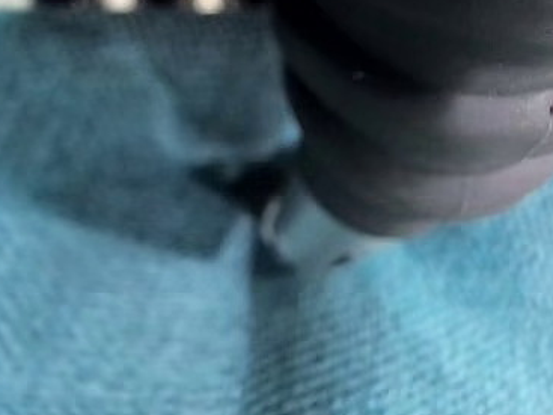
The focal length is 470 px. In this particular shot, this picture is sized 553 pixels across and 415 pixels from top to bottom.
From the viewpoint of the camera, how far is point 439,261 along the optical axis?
9.8 cm

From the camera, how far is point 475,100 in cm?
6.3

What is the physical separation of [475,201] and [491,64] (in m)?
0.019

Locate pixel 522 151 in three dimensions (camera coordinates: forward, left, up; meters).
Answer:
(0.066, -0.032, 0.007)

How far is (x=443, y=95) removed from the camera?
62mm

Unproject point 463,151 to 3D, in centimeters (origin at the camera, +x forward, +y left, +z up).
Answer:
(6.4, -2.4, 0.7)

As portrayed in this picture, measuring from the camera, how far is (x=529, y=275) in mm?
102

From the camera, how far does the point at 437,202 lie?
6.7cm

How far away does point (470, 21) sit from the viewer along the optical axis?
0.181 ft

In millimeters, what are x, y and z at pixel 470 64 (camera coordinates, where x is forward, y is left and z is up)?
(59, -23, 17)

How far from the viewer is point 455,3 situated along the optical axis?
0.054m

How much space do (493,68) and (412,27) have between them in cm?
1.1

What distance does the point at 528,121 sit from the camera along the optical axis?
64 millimetres

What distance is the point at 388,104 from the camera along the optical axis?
63 millimetres
